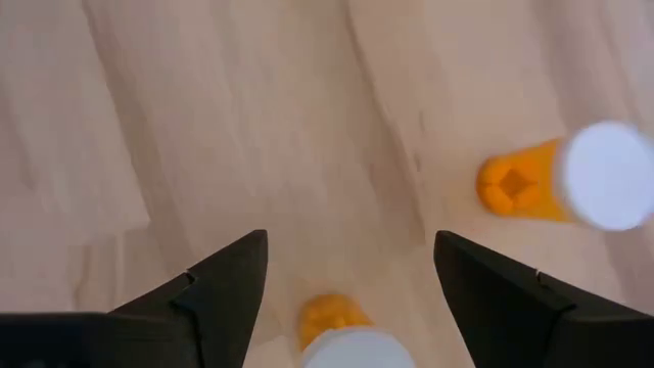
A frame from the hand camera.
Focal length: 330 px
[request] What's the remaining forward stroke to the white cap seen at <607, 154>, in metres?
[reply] 0.035 m
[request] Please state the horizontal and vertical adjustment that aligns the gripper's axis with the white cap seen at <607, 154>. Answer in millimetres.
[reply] 106 mm to the right, 20 mm up
